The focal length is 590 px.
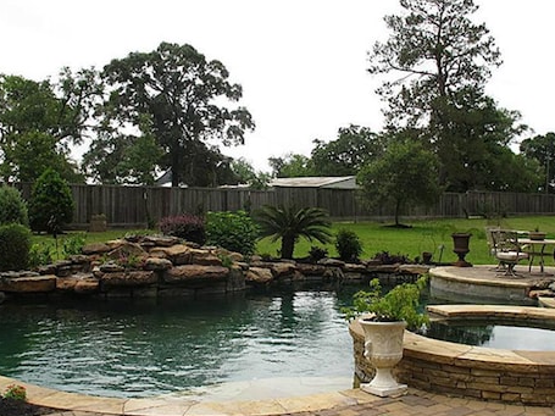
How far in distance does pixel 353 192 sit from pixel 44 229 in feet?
44.0

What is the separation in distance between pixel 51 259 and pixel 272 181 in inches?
985

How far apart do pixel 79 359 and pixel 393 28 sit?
29108 millimetres

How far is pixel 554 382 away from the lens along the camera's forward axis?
4089mm

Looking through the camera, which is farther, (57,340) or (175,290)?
(175,290)

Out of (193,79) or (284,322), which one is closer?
(284,322)

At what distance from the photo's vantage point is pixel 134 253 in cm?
1054

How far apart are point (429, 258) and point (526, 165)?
3931 centimetres

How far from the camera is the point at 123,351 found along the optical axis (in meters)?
6.59

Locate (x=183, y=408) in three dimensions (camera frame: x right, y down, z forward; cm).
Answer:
(-61, 130, 381)

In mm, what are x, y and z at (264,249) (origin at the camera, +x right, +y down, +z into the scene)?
(-352, 1079, 15379)

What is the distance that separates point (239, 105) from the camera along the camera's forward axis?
3331 centimetres

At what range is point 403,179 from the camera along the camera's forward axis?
22651mm

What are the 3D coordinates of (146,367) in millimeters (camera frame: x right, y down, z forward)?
(-1330, 1628, 5985)

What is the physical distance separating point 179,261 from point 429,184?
14413 millimetres

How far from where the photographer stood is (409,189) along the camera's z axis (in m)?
22.7

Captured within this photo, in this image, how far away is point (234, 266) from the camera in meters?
11.1

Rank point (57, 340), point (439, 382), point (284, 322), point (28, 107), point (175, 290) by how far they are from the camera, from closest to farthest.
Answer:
point (439, 382), point (57, 340), point (284, 322), point (175, 290), point (28, 107)

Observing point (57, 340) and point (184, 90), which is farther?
point (184, 90)

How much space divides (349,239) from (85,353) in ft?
26.1

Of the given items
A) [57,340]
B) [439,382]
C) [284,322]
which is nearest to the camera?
[439,382]

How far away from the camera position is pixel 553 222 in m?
28.0

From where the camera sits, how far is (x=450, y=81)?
1274 inches
